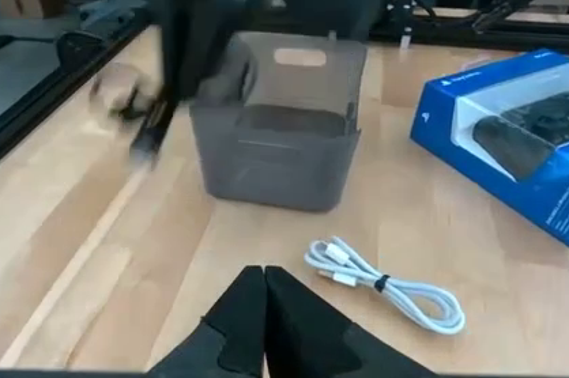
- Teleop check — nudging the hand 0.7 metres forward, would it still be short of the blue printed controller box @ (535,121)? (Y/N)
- N
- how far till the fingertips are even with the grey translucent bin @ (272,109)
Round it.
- 17 inches
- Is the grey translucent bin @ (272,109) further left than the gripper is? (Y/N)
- N
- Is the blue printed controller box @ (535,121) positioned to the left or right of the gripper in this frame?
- Right
